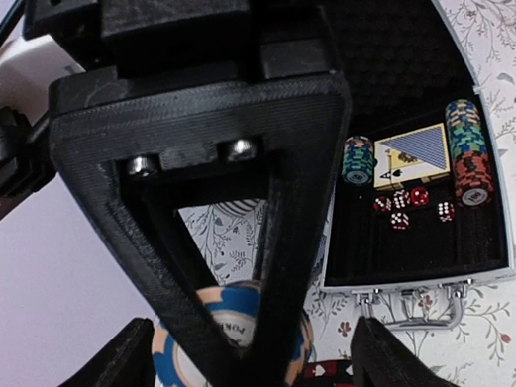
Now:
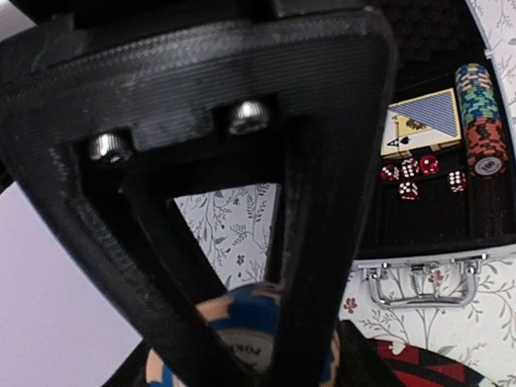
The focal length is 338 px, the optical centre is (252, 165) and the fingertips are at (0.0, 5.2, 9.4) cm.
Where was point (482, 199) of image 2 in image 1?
[469, 228]
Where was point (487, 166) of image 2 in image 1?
[474, 197]
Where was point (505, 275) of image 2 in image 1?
[491, 299]
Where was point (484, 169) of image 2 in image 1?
[471, 200]
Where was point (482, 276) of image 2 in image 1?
[469, 300]
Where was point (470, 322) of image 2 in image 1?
[458, 343]
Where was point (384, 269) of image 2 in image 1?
[376, 294]
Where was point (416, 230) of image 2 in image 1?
[407, 257]
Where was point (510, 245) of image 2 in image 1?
[495, 270]
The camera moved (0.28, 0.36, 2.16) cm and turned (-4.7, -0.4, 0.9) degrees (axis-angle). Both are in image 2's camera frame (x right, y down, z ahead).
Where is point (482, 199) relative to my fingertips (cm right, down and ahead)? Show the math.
Match in image 1: (469, 228)
Lens distortion: too large to triangulate
Depth by eye: about 25.7 cm
Right of the camera: about 20.9 cm
Down from the camera: about 3.1 cm
Offset = (right, down, depth) - fingertips = (20.9, 3.1, 25.7) - (0.0, 5.2, 9.4) = (20.9, -2.1, 16.3) cm
Would closing now pinch that exact spot? no
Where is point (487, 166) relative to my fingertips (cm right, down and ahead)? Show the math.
Match in image 1: (474, 197)
Lens distortion: too large to triangulate
Depth by eye: about 25.3 cm
Right of the camera: about 21.1 cm
Down from the camera: about 0.1 cm
Offset = (right, down, depth) - fingertips = (21.1, 0.1, 25.3) - (0.0, 5.2, 9.4) = (21.1, -5.1, 15.9) cm
Would closing now pinch that exact spot? no
